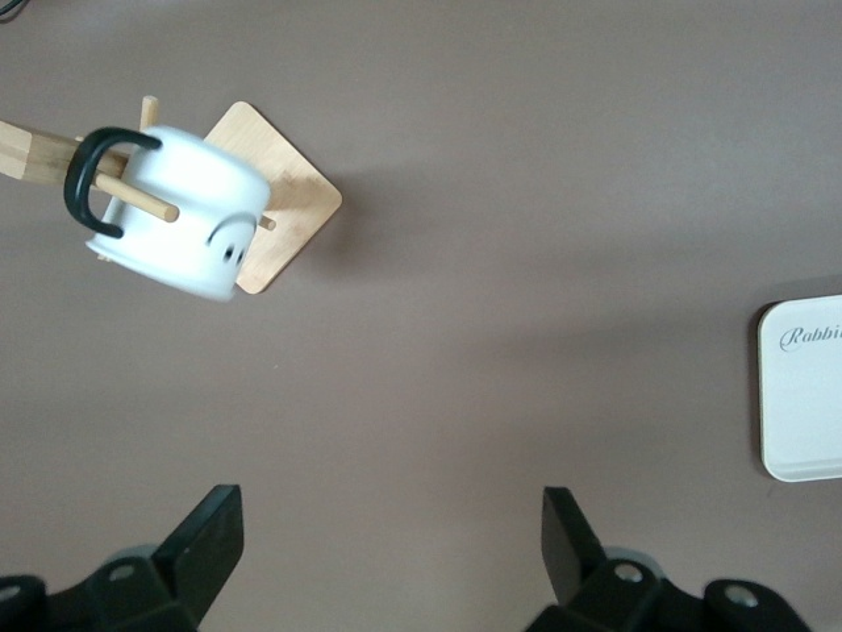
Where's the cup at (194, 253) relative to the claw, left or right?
left
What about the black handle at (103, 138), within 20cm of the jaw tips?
Nope.
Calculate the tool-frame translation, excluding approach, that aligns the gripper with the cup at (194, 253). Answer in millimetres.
left: 133, up: 91
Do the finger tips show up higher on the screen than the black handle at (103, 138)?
Nope.
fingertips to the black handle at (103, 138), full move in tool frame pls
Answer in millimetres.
left: 170, up: 153, forward: 132
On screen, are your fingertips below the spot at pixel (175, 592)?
Nope.
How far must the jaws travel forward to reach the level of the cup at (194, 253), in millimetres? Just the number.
157
